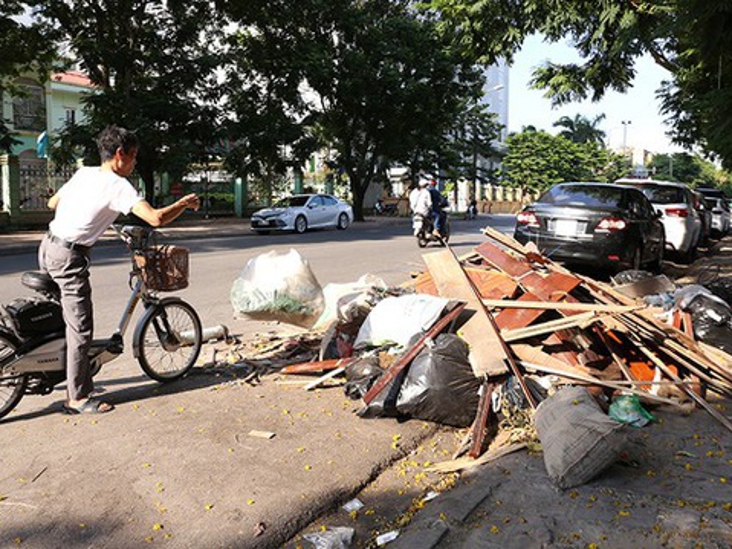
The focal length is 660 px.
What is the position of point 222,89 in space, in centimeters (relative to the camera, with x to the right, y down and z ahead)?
(-573, -738, 2629)

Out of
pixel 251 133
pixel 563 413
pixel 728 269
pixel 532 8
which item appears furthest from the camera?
pixel 251 133

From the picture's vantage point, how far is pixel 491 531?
303 centimetres

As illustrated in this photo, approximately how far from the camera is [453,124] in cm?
3871

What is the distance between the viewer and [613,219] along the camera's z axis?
10.0 meters

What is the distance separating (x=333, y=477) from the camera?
3.59 meters

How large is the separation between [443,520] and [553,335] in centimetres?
243

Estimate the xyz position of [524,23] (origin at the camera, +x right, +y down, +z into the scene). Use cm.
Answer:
(262, -414, 1101)

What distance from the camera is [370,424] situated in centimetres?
437

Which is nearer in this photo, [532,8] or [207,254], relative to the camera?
[532,8]

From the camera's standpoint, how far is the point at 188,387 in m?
5.08

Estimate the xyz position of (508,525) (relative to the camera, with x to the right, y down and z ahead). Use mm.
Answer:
(656, 1158, 3081)

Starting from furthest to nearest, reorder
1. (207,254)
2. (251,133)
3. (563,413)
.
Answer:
(251,133)
(207,254)
(563,413)

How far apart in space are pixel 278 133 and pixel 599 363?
23457 mm

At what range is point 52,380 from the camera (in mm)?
4344

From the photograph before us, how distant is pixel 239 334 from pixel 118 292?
3.17 m

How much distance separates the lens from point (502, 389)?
4.36 m

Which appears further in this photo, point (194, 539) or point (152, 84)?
point (152, 84)

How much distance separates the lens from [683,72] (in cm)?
1321

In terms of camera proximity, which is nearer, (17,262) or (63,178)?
(17,262)

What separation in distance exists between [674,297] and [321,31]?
26.9 metres

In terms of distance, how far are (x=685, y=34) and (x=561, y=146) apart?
2447 inches

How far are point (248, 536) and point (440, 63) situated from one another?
30630 mm
